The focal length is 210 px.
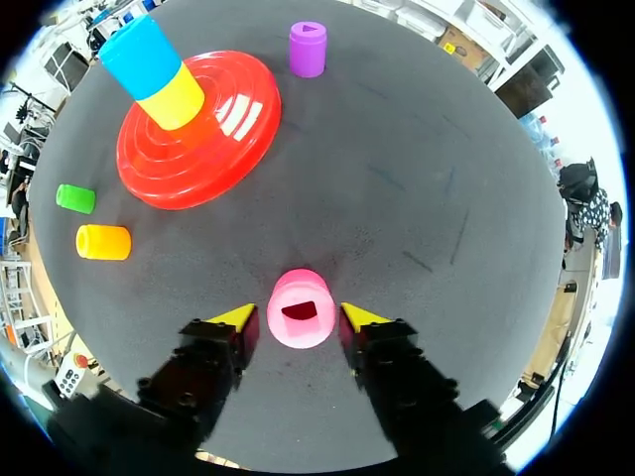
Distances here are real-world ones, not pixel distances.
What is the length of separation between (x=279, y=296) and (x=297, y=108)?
0.508ft

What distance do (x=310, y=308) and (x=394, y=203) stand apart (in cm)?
11.1

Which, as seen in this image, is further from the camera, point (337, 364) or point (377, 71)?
point (377, 71)

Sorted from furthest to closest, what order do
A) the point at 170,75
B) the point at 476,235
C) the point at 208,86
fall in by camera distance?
the point at 476,235
the point at 208,86
the point at 170,75

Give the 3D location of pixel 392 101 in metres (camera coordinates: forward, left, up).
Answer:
(0.167, -0.086, 0.130)

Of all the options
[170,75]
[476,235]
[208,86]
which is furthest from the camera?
[476,235]

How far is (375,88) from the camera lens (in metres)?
0.167

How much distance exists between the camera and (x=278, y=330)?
3.74 inches

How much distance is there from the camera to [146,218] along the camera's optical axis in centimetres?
15.2

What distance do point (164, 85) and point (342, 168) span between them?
0.495 ft

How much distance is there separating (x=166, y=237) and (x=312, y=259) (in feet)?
0.411

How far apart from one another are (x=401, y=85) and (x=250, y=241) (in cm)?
22.0

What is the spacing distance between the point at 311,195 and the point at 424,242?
103mm

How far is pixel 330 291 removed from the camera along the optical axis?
0.152 metres

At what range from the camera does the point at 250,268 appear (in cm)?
15.2

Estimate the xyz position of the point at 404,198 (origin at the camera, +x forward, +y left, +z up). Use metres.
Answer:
(0.160, -0.082, 0.027)

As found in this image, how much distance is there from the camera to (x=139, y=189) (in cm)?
13.1

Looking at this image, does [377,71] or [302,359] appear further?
[377,71]

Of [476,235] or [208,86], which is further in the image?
[476,235]

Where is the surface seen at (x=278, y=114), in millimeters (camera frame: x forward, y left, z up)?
(156, 23, 99)

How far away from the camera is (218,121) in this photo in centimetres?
13.6

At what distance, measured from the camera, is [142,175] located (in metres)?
0.131

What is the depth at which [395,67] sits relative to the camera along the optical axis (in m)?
0.171
